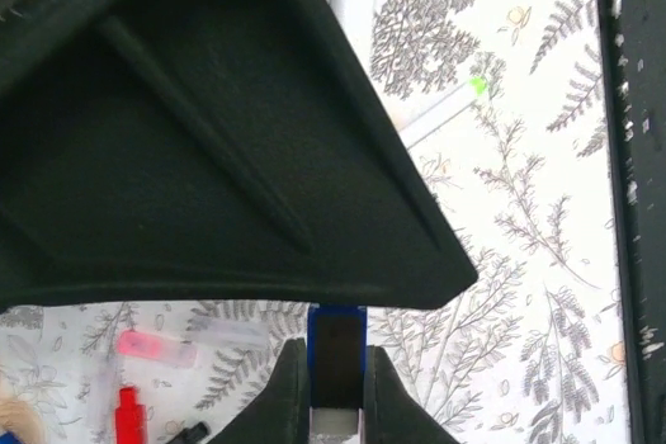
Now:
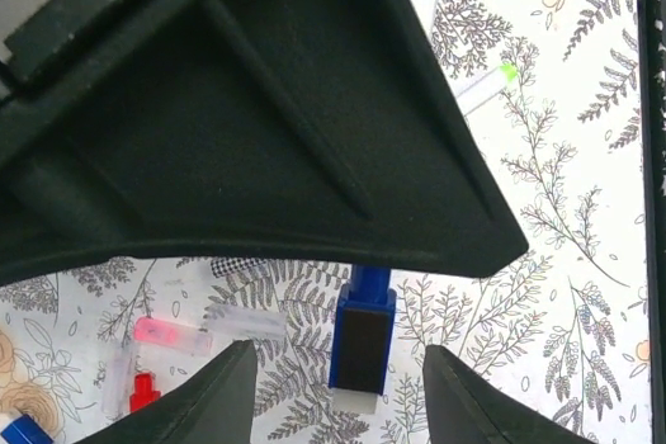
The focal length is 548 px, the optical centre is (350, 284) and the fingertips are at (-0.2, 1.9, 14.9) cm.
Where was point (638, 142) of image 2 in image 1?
[605, 150]
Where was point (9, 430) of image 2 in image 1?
out of view
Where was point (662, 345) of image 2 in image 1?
[636, 346]
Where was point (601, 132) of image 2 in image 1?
[569, 141]
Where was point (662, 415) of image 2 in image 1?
[639, 415]
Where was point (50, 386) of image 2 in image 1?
[34, 402]
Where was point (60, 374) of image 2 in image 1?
[44, 390]
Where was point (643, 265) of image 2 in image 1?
[615, 269]
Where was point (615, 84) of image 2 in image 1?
[581, 95]
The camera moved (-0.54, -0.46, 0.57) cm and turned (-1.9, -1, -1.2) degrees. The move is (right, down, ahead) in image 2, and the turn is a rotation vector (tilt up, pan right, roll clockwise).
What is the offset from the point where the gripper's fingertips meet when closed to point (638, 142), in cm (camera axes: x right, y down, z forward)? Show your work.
Same point in image 1: (605, 150)
Lens distortion: small, but the point shifts too little to triangulate reliably
Depth by eye: about 25.5 cm
Right of the camera: about 13.6 cm
Down from the camera: about -6.7 cm
From the fingertips = (right, down, depth) - fingertips = (13.6, -6.7, 25.5) - (-0.2, 1.9, 14.9) = (13.8, -8.6, 10.6) cm
Would the fingertips close on that exact spot? no
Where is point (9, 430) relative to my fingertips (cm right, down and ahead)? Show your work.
Same point in image 1: out of view, so can't triangulate
Depth by eye: about 29.1 cm
Right of the camera: about -18.3 cm
Down from the camera: about 7.9 cm
From the fingertips = (right, down, depth) - fingertips = (-18.3, 7.9, 29.1) - (-0.2, 1.9, 14.9) = (-18.1, 6.0, 14.2) cm
Would the fingertips close on that exact spot? no
